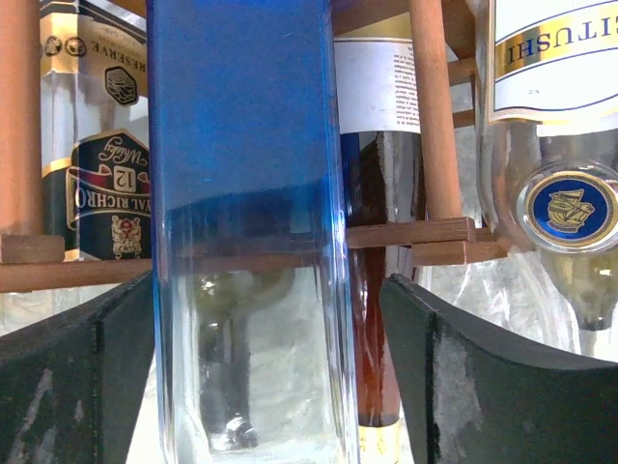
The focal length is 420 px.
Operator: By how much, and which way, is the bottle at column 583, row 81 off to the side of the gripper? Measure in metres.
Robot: 0.113 meters to the right.
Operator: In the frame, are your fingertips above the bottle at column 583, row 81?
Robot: No.
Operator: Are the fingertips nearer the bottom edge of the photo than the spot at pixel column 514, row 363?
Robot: No.
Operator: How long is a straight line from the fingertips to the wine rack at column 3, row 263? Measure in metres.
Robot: ~0.084 meters.
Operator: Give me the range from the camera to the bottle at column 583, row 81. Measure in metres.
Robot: ~0.150 meters.
